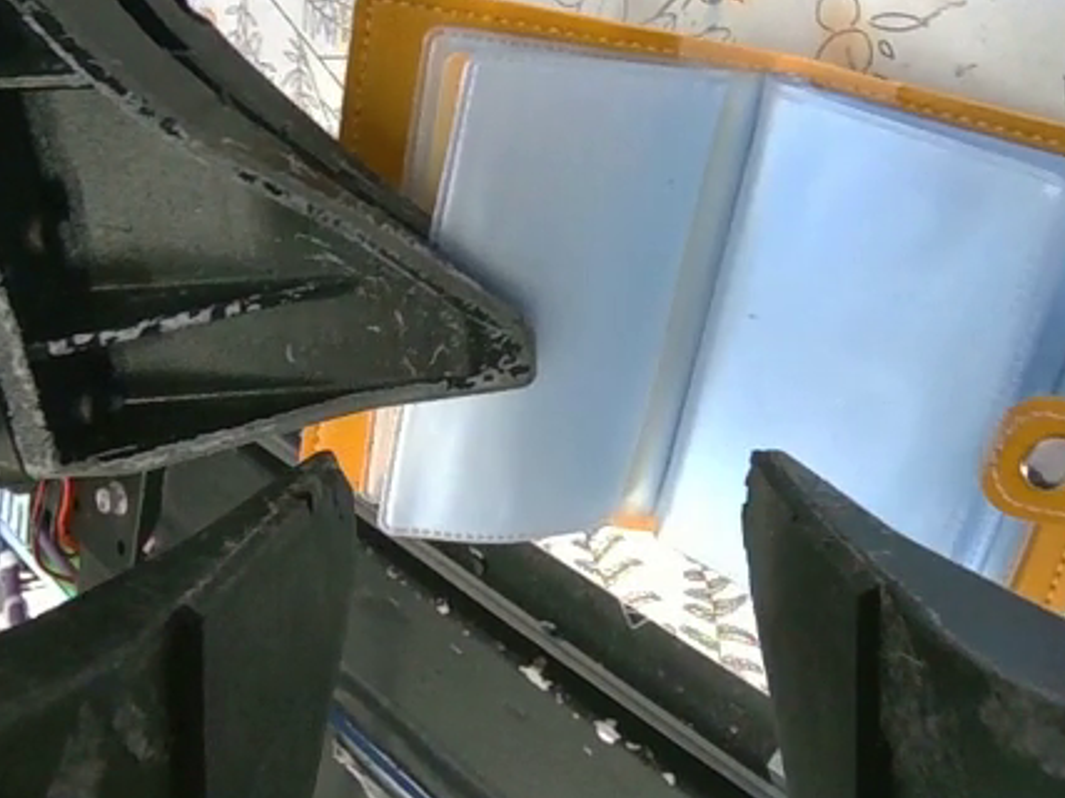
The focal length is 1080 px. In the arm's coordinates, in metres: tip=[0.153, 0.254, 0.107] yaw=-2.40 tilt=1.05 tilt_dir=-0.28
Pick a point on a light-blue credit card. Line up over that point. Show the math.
Light-blue credit card: at (934, 307)
Spot straight below the gripper: (782, 433)
Offset right in the picture ≈ 0.029 m
Offset up in the picture ≈ 0.022 m
Picture right, in the arm's axes = (cos(yaw), sin(yaw)) = (cos(-2.40), sin(-2.40)) = (-0.737, -0.675)
Picture up, in the arm's axes = (-sin(yaw), cos(yaw)) = (0.675, -0.737)
Move = offset right × picture right + offset up × picture up = 0.029 × (-0.737, -0.675) + 0.022 × (0.675, -0.737) = (-0.007, -0.036) m
New position = tip + move = (0.153, 0.254) + (-0.007, -0.036) = (0.146, 0.218) m
Distance to move = √((-0.007)² + (-0.036)²) = 0.037 m
Lined up before moving (within 0.02 m)? 0.037 ≥ 0.02, so no
